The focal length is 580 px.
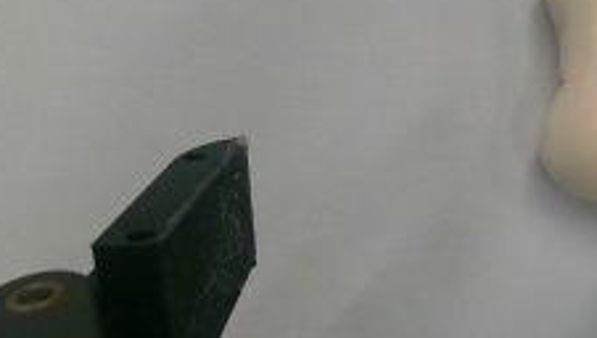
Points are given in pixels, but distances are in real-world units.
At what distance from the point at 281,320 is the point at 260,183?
4.4 cm

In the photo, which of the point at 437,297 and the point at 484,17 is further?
the point at 484,17

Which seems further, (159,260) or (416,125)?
(416,125)

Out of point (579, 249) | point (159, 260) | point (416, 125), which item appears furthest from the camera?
point (416, 125)

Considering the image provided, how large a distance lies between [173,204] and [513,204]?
0.123 meters

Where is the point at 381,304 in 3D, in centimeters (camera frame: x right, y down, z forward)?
(2.5, 4.1, 16.8)

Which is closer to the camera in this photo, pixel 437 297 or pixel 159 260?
pixel 159 260

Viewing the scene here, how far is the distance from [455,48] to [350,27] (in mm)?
38

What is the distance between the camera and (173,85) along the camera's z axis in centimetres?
20.5

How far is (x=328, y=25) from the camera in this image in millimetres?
205

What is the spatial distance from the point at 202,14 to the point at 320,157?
0.228ft

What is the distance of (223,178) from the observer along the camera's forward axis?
98mm

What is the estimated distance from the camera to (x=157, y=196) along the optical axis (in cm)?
8.9

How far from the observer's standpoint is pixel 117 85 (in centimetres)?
20.8

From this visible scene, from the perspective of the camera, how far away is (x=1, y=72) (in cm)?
21.6

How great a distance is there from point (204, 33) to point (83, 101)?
4.7cm

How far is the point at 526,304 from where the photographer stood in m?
0.162

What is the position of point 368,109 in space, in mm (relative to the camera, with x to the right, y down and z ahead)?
(24, -20, 192)

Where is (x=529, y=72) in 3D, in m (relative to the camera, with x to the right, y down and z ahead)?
(0.079, -0.033, 0.189)

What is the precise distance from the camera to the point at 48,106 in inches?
8.22

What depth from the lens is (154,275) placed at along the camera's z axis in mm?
77

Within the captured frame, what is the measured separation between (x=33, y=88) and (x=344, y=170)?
110 mm

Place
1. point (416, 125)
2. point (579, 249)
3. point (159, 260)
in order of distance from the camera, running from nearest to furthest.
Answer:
point (159, 260), point (579, 249), point (416, 125)
